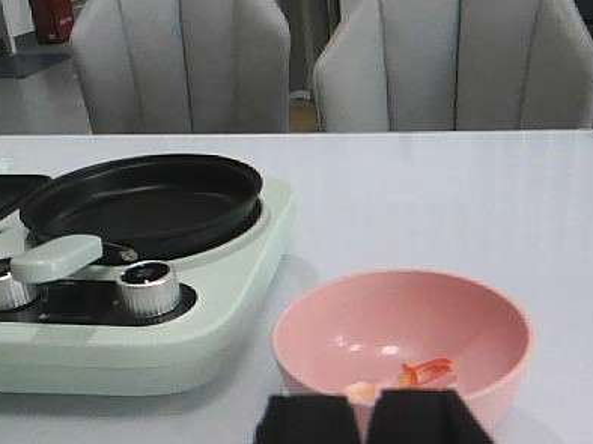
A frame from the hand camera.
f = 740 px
Which is closer: the pink bowl at [399, 337], the spot at pixel [154, 113]?
pink bowl at [399, 337]

How far is the spot at pixel [500, 172] from where the picture was taken (inches)? Number only.
29.4

Which is nearer to the camera, would you say: the spot at pixel [383, 438] or the spot at pixel [566, 3]?
spot at pixel [383, 438]

Who is nearer to the camera, the spot at pixel [92, 175] or the spot at pixel [86, 282]?
spot at pixel [86, 282]

How far from the camera would you say the spot at pixel [500, 315] is (inches)? Number only.
15.6

